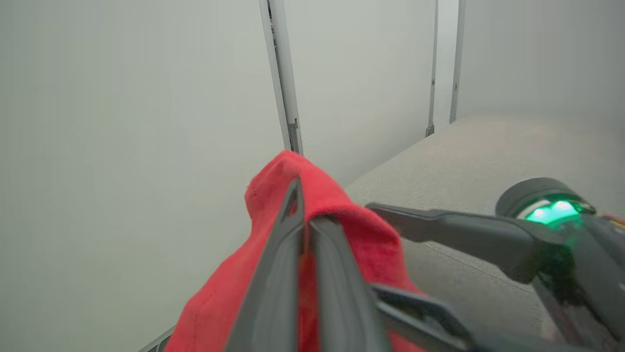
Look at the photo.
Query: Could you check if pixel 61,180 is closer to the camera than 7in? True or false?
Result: false
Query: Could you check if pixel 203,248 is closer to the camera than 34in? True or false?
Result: true
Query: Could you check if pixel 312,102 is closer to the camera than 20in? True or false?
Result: false
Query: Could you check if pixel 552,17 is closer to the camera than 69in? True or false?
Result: true
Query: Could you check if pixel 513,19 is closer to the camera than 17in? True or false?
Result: false
